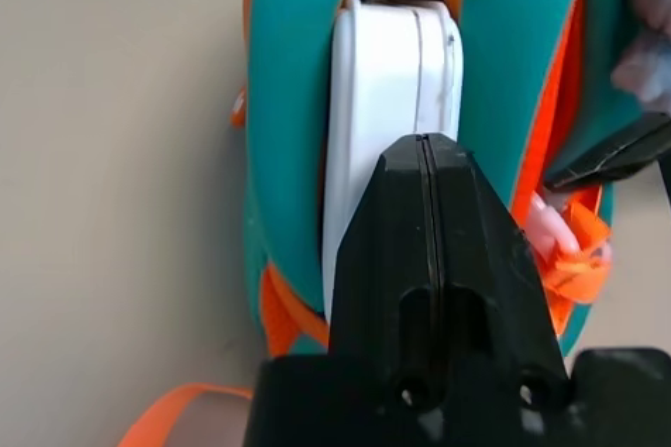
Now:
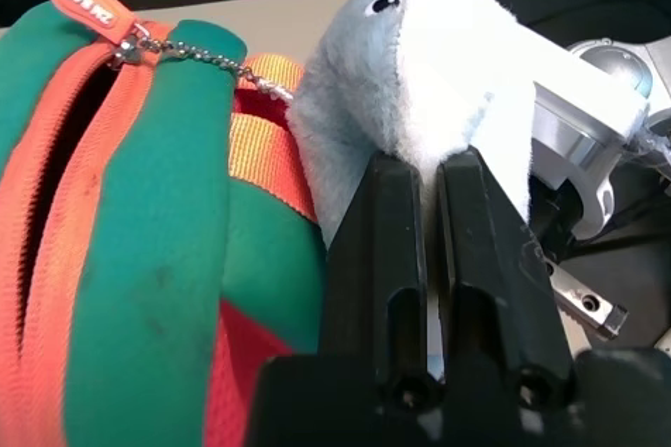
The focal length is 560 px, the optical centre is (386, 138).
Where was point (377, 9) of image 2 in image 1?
out of view
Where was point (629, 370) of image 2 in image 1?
on the gripper
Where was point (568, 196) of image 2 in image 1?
out of view
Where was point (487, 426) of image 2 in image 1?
on the gripper
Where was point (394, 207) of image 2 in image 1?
on the gripper
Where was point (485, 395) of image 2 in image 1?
on the gripper
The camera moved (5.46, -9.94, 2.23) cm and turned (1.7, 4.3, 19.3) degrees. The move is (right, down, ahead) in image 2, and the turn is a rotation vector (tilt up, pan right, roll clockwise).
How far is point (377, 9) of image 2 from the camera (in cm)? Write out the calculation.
Same point in image 1: out of view, so can't triangulate
Depth ≈ 11.7 cm
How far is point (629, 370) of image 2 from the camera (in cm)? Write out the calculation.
Same point in image 1: it moves with the camera, so can't triangulate
Depth ≈ 6.3 cm
